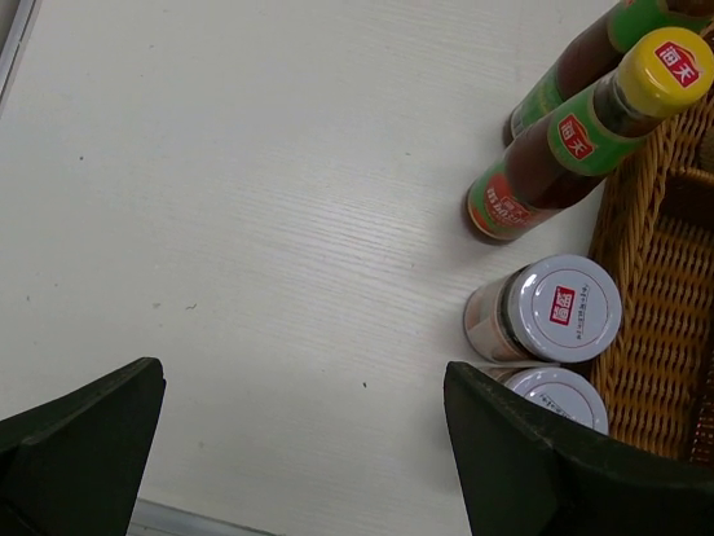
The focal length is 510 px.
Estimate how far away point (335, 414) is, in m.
0.36
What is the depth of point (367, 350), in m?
0.37
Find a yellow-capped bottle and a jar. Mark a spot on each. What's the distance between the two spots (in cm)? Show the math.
Yellow-capped bottle: pixel (563, 156), depth: about 24.9 cm
Jar: pixel (554, 311), depth: about 27.9 cm
Offset across the image: about 7.7 cm
Depth offset = 27.9 - 24.9 = 3.0 cm
Straight-line distance = sqrt(offset across the image^2 + depth offset^2) = sqrt(7.7^2 + 3.0^2) = 8.3 cm
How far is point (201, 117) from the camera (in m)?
0.38
